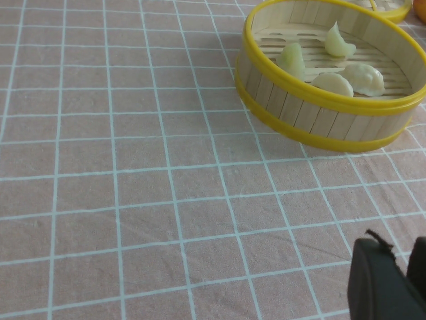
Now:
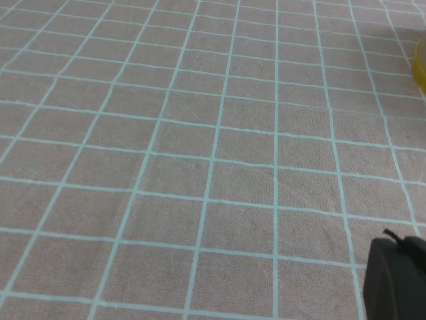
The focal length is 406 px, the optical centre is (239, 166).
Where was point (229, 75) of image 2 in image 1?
[62, 114]
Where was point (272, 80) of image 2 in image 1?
[106, 112]
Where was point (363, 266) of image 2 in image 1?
[196, 284]
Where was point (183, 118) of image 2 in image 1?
[19, 173]
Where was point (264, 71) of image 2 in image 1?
[97, 103]
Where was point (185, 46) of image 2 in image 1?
[11, 86]
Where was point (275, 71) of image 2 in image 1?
[109, 101]
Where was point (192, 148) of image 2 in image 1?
[32, 205]
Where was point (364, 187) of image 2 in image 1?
[196, 209]
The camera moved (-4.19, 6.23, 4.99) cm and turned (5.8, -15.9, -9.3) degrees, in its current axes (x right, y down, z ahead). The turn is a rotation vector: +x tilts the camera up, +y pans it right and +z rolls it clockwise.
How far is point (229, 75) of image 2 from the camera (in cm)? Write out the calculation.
In image 1: (62, 114)
Lens distortion: small
Without the rotation = (62, 114) rotated by (-5.8, 15.9, 9.3) degrees = (192, 141)
Parallax in y = 141 - 75 = 66 px
Pixels from centre = 141 - 166 = -25 px
Depth = (focal length * move down - pixels from centre * move ahead) / parallax = (406 * 6.23 - (-25) * 4.99) / 66 = (2529.38 - (-124.75)) / 66 = 2654.13 / 66 = 40.2 cm
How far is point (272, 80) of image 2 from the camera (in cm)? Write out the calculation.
In image 1: (106, 112)
Lens distortion: small
Without the rotation = (106, 112) rotated by (-5.8, 15.9, 9.3) degrees = (230, 144)
Parallax in y = 144 - 80 = 64 px
Pixels from centre = 144 - 166 = -22 px
Depth = (focal length * move down - pixels from centre * move ahead) / parallax = (406 * 6.23 - (-22) * 4.99) / 64 = (2529.38 - (-109.78)) / 64 = 2639.16 / 64 = 41.2 cm
